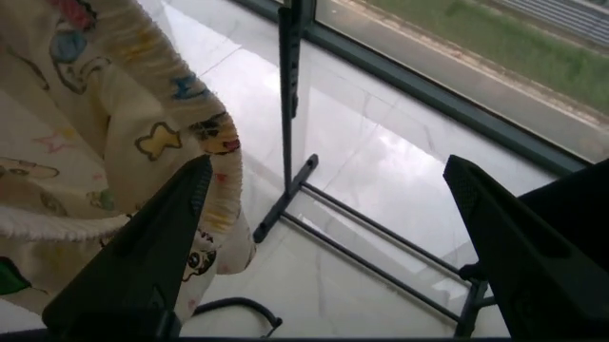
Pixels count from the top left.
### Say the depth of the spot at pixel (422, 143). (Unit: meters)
1.021

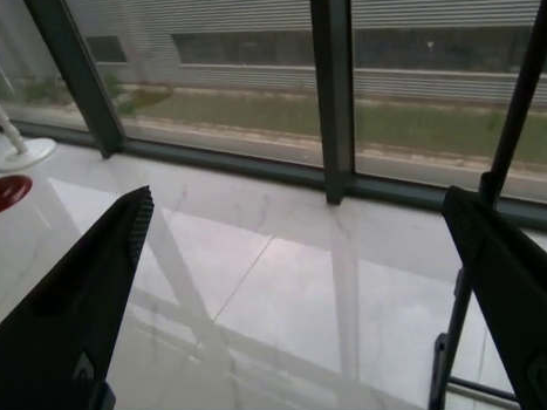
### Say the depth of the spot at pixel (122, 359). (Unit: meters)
0.948

